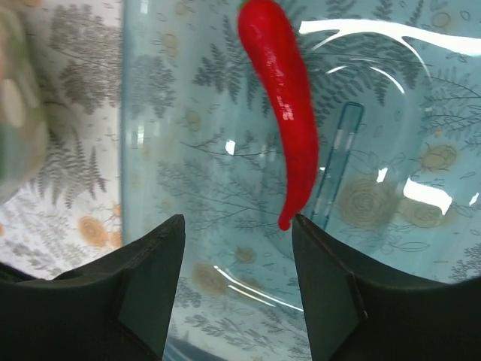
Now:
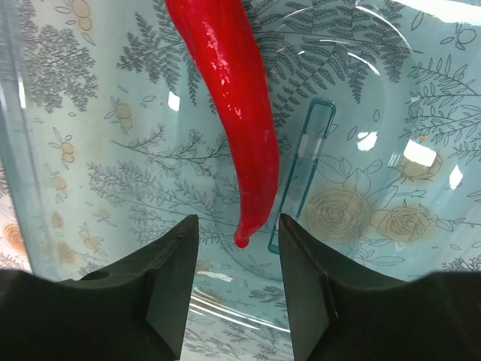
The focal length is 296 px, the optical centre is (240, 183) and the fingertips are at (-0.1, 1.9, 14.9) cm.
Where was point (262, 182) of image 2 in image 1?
[305, 174]
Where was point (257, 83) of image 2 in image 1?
[304, 93]
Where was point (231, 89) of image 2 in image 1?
[285, 98]
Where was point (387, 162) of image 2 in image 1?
[408, 155]
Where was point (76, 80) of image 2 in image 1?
[158, 93]
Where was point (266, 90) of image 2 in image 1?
[310, 98]
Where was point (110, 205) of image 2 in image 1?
[171, 198]
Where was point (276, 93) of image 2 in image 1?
[316, 100]
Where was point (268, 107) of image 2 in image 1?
[311, 112]
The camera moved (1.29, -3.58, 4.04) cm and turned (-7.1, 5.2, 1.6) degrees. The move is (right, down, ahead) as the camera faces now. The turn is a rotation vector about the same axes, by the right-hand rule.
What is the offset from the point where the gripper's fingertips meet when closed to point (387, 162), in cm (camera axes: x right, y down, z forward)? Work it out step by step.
In image 1: (408, 155)
Lens distortion: small
With the camera's turn undone = (408, 155) rotated by (7.1, -5.2, -1.6) degrees = (376, 115)
Disparity in y = 115 - 162 = -47 px
Pixels from centre = 115 - 183 = -68 px
Depth = (focal length × move down - pixels from centre × move ahead) / disparity = (296 × (-3.58) - (-68) × 4.04) / (-47) = (-1059.68 - (-274.72)) / (-47) = -784.96 / (-47) = 16.7 cm
Right of the camera = (x - centre x) × depth / focal length = (387 - 240) × 16.7 / 296 = 8.3 cm
Down from the camera = (y - centre y) × depth / focal length = (162 - 183) × 16.7 / 296 = -1.2 cm
Offset = (right, down, depth) - fingertips = (8.3, -1.2, 16.7) - (-0.1, 1.9, 14.9) = (8.4, -3.1, 1.8) cm
Between the fingers? no
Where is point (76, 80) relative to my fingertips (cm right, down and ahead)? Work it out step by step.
In image 1: (158, 93)
Lens distortion: small
With the camera's turn undone = (158, 93) rotated by (7.1, -5.2, -1.6) degrees = (120, 50)
Disparity in x = 120 - 76 = 44 px
Pixels from centre = 120 - 240 = -120 px
Depth = (focal length × move right - pixels from centre × move ahead) / disparity = (296 × 1.29 - (-120) × 4.04) / 44 = (381.84 - (-484.8)) / 44 = 866.64 / 44 = 19.7 cm
Right of the camera ≈ -11.1 cm
Down from the camera ≈ -7.0 cm
Offset = (right, down, depth) - fingertips = (-11.1, -7.0, 19.7) - (-0.1, 1.9, 14.9) = (-11.0, -8.9, 4.8) cm
Between the fingers? no
